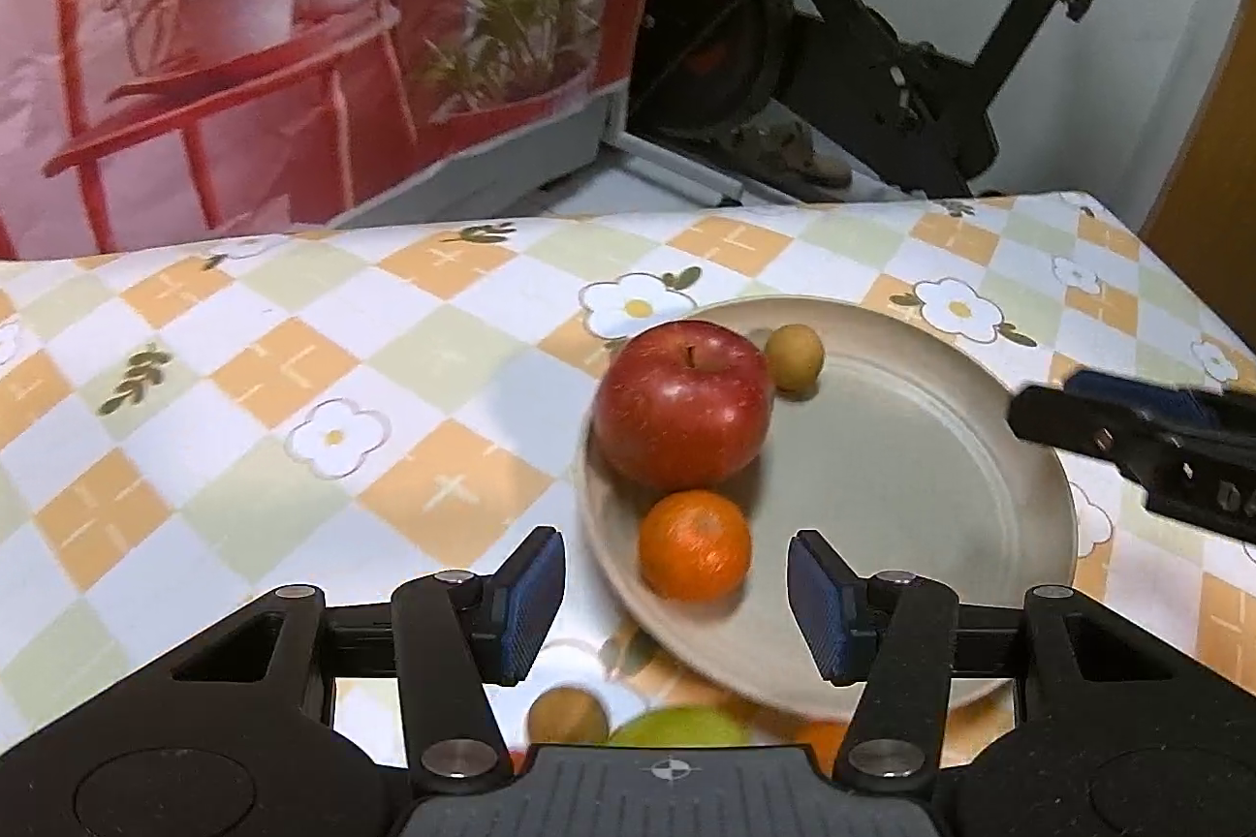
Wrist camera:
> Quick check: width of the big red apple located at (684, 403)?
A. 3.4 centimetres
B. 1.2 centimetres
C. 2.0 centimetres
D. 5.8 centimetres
D
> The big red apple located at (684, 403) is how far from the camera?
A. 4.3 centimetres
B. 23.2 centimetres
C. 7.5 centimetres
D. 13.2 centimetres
B
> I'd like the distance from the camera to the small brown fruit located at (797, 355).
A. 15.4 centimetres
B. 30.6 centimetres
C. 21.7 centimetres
B
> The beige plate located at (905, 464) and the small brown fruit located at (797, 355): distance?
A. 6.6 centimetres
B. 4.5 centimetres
A
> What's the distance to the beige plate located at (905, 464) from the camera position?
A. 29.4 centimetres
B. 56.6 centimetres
A
